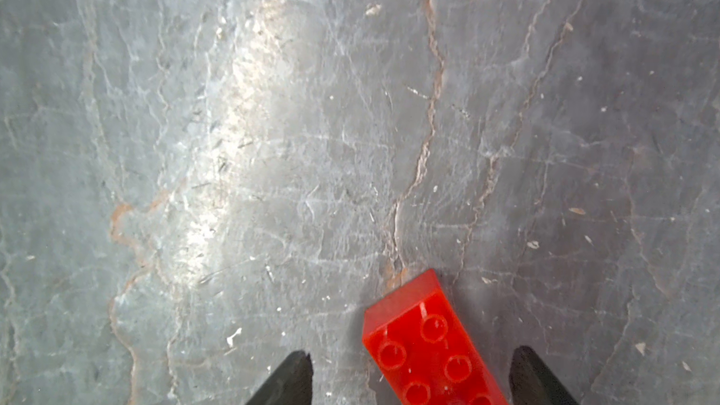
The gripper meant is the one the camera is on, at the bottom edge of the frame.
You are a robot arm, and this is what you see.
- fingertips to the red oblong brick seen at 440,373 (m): 0.011
